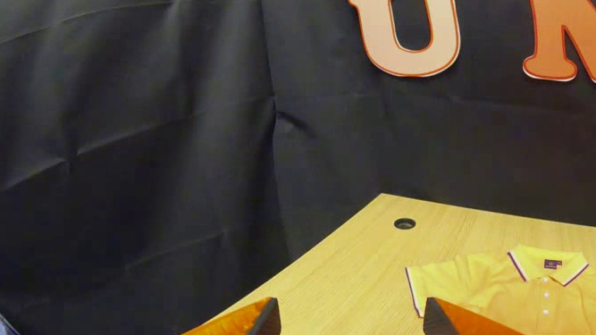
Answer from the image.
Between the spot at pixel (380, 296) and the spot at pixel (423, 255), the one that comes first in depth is the spot at pixel (380, 296).
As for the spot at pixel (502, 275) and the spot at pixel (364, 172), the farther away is the spot at pixel (364, 172).
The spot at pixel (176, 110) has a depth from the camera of 29.2 inches.
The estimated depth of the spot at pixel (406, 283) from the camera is 17.6 inches.
